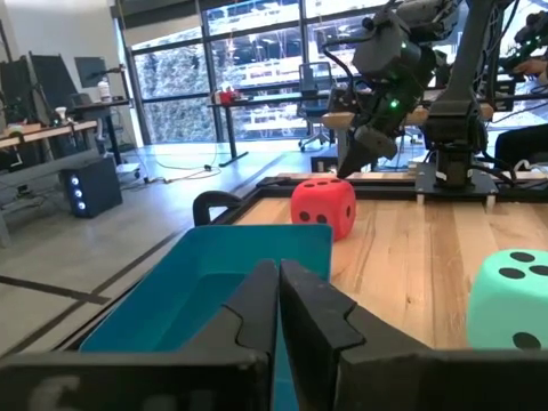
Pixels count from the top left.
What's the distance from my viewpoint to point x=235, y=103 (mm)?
Approx. 4599 millimeters.
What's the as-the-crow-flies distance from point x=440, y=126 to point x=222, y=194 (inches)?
Approx. 15.5 inches.
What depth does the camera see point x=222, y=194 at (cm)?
Approx. 69.4 centimeters.
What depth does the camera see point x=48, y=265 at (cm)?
Approx. 252.0 centimeters.
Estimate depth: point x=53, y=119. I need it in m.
Approx. 3.382 meters.
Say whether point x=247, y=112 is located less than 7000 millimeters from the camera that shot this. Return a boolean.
True
